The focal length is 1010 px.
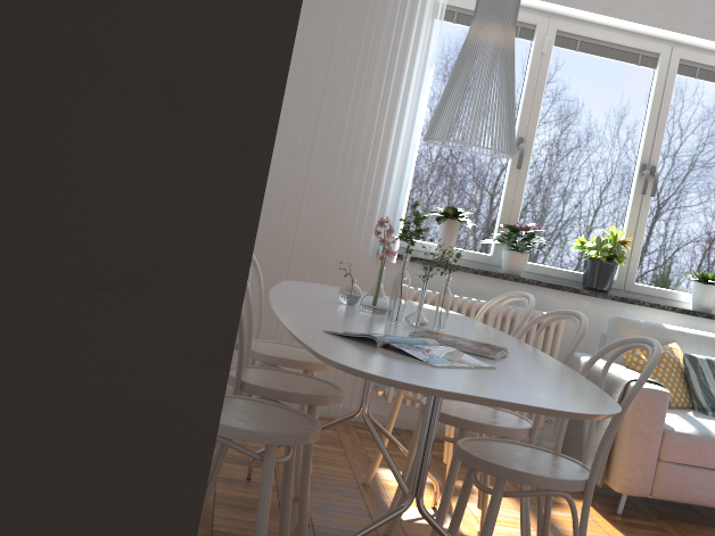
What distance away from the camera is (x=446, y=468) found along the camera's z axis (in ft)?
14.4

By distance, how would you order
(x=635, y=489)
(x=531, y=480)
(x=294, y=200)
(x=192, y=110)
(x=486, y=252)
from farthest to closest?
(x=486, y=252) → (x=294, y=200) → (x=635, y=489) → (x=531, y=480) → (x=192, y=110)

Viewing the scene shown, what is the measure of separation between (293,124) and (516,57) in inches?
55.3

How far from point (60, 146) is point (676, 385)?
475 cm

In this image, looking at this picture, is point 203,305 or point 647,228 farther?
point 647,228

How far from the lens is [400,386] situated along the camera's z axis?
7.28ft

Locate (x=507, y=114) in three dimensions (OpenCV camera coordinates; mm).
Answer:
(471, -483, 3145)

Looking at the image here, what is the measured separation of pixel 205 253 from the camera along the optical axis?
2.23 ft

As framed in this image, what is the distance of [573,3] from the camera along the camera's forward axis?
5.48 m

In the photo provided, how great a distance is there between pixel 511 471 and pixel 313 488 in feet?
4.90

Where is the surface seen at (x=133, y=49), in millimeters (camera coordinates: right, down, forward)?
(-147, -144, 663)

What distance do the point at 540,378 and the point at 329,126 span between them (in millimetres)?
2871

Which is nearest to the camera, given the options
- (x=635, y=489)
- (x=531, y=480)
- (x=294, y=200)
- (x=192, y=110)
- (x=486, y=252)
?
(x=192, y=110)

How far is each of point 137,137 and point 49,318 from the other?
0.13m

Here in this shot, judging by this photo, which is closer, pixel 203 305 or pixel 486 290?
pixel 203 305

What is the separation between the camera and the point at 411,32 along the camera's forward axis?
17.5 ft

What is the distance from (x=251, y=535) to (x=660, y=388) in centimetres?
210

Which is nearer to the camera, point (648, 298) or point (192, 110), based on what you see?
point (192, 110)

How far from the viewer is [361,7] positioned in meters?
5.26

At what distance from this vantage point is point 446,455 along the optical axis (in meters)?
4.37

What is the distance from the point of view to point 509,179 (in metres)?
5.74

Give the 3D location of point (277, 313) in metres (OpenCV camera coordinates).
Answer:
(-0.24, 0.13, 3.01)

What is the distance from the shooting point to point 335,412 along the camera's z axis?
5452 millimetres
